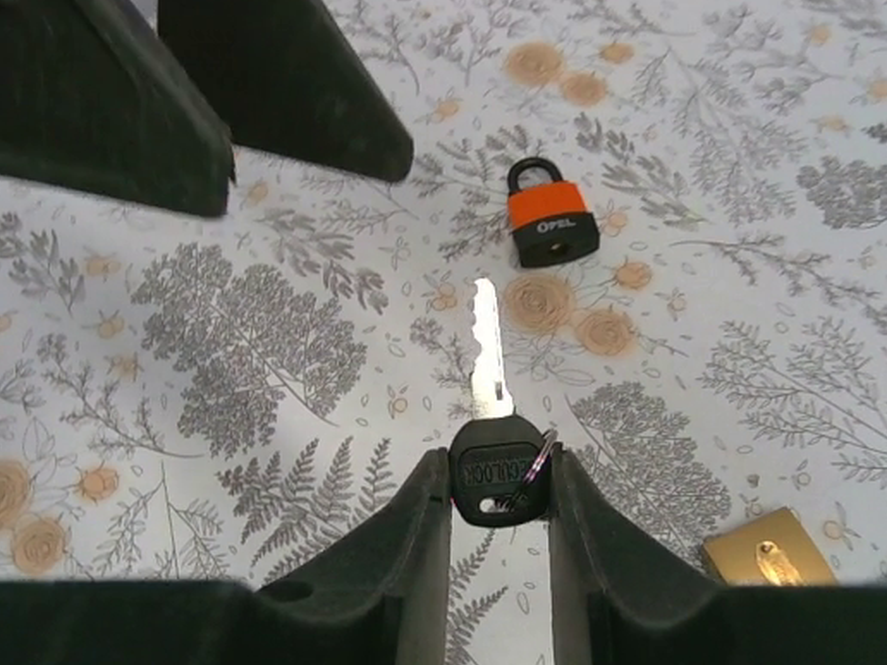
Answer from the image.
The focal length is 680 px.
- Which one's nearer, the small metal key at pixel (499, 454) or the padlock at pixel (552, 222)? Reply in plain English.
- For the small metal key at pixel (499, 454) versus the padlock at pixel (552, 222), closer to the camera is the small metal key.
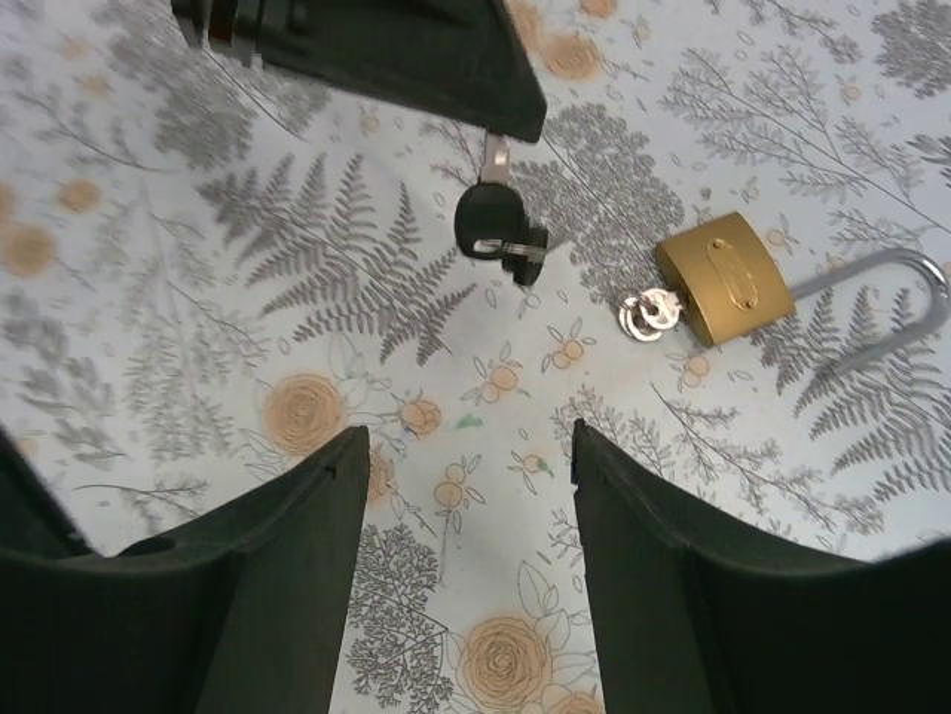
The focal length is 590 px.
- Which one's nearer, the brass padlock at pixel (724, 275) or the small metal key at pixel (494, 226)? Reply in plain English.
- For the brass padlock at pixel (724, 275) versus the small metal key at pixel (494, 226), closer to the camera is the small metal key.
